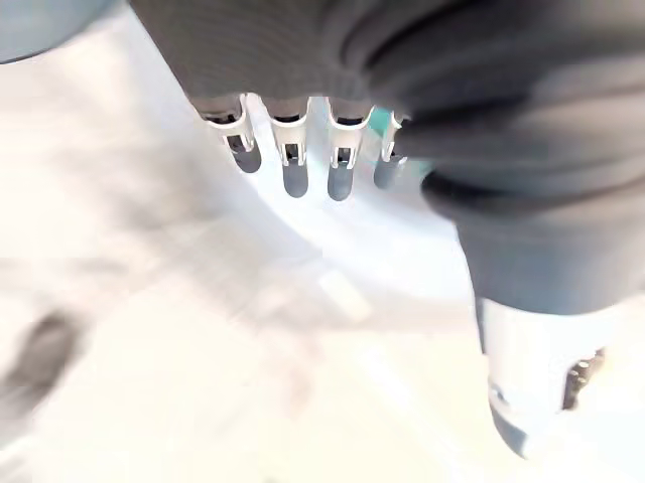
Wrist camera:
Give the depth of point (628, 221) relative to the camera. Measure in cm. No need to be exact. Roughly 8 cm
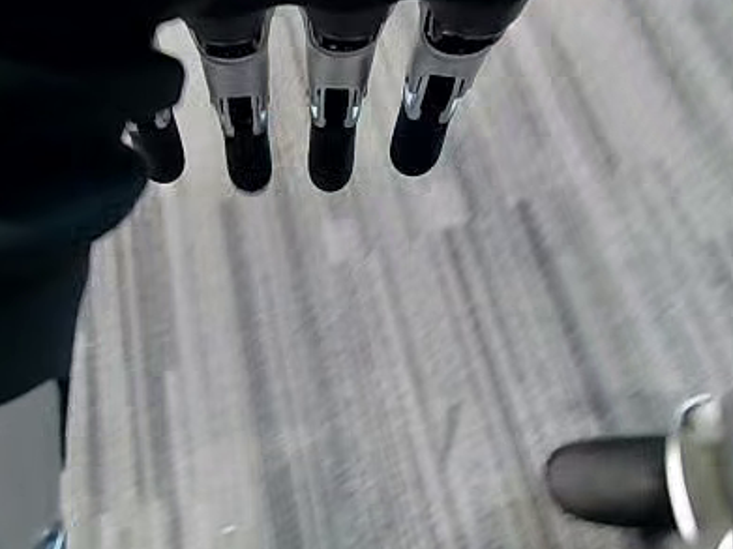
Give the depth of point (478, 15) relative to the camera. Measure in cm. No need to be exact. Roughly 11 cm
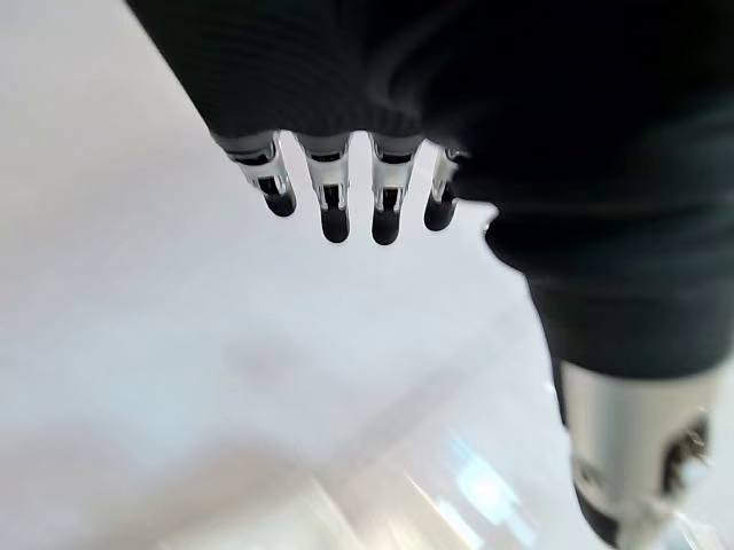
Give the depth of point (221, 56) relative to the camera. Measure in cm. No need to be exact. Roughly 6 cm
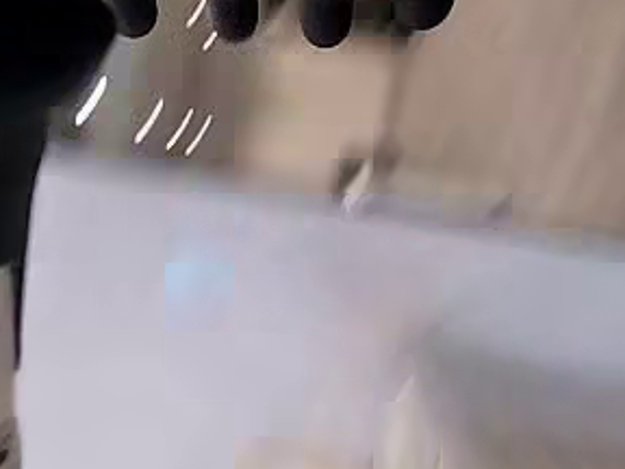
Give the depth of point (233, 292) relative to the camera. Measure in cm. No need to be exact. Roughly 68 cm
